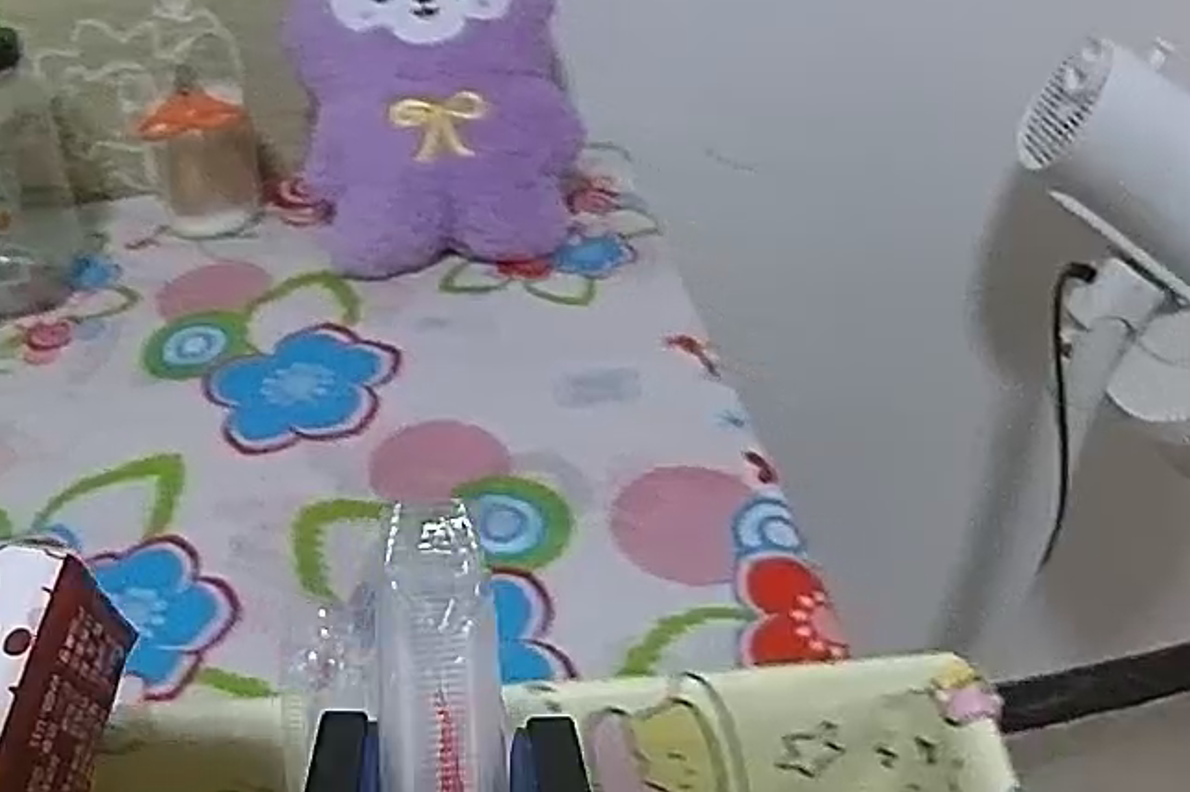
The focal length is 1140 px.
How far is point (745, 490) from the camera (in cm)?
40.3
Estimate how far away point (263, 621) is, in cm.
37.2
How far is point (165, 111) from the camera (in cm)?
55.3
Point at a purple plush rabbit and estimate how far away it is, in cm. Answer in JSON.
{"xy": [446, 137], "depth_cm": 51.9}
